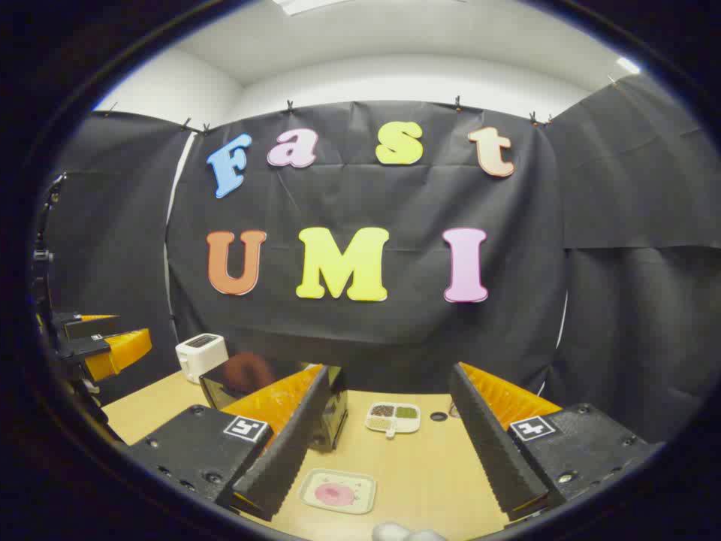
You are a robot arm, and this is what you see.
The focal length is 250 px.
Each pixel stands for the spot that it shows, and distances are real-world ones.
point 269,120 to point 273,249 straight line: 735 mm.
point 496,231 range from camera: 757 mm.
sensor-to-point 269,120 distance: 876 mm.
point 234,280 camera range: 896 mm.
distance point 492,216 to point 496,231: 70 mm.
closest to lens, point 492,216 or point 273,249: Point 492,216.
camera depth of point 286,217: 895 mm.
